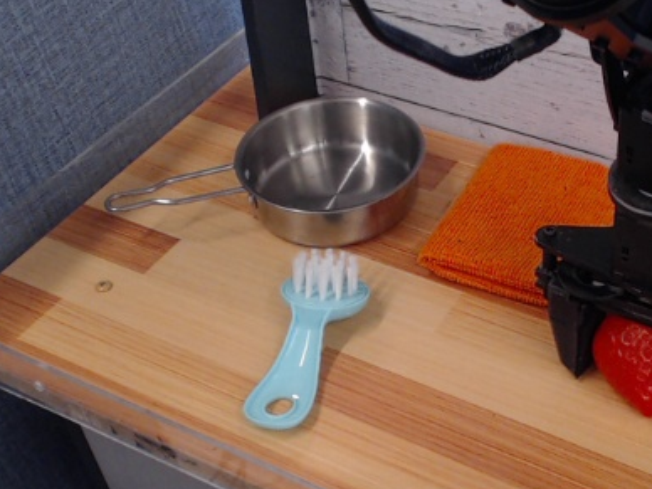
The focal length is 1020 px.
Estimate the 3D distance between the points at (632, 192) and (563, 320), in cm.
7.9
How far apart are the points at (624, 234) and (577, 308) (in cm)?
4.8
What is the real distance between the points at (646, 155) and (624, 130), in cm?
1.2
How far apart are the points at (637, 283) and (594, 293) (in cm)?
3.0
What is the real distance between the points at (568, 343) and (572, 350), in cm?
0.4
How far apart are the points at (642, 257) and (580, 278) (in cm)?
4.1
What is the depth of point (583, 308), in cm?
42.2
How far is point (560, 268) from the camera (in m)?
0.424
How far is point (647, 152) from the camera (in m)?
0.353
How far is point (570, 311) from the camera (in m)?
0.423
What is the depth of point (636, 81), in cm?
36.4
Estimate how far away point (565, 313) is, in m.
0.426
